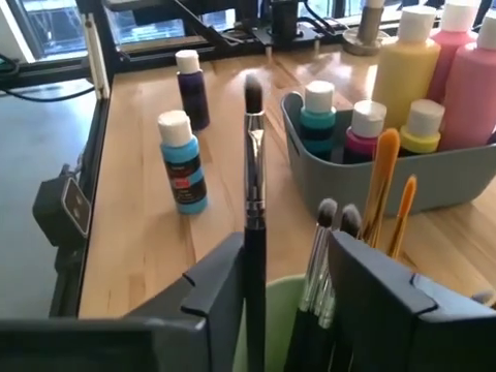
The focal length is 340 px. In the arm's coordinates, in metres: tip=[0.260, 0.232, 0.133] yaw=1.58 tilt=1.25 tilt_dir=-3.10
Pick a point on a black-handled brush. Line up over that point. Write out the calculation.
Black-handled brush: at (253, 164)
Spot straight below the gripper: (297, 326)
Error right in the image ≈ -0.010 m
Error up in the image ≈ 0.004 m
Image right, in the arm's axes = (cos(yaw), sin(yaw)) = (cos(1.58), sin(1.58)) = (-0.009, 1.000)
Image up, in the arm's axes = (-sin(yaw), cos(yaw)) = (-1.000, -0.009)
Move = error right × image right + error up × image up = -0.010 × (-0.009, 1.000) + 0.004 × (-1.000, -0.009) = (-0.004, -0.010) m
Goal = tip + move = (0.260, 0.232) + (-0.004, -0.010) = (0.256, 0.222) m
Length of the move = √((-0.004)² + (-0.010)²) = 0.011 m
Lined up to begin with (within 0.02 m)? 0.011 < 0.02, so yes
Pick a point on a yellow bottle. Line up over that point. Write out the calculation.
Yellow bottle: at (406, 62)
Spot straight below the gripper: (297, 326)
Error right in the image ≈ 0.109 m
Error up in the image ≈ 0.211 m
Image right, in the arm's axes = (cos(yaw), sin(yaw)) = (cos(1.58), sin(1.58)) = (-0.009, 1.000)
Image up, in the arm's axes = (-sin(yaw), cos(yaw)) = (-1.000, -0.009)
Move = error right × image right + error up × image up = 0.109 × (-0.009, 1.000) + 0.211 × (-1.000, -0.009) = (-0.212, 0.107) m
Goal = tip + move = (0.260, 0.232) + (-0.212, 0.107) = (0.048, 0.339) m
Length of the move = √((-0.212)² + 0.107²) = 0.237 m
Lined up to begin with (within 0.02 m)? 0.237 ≥ 0.02, so no
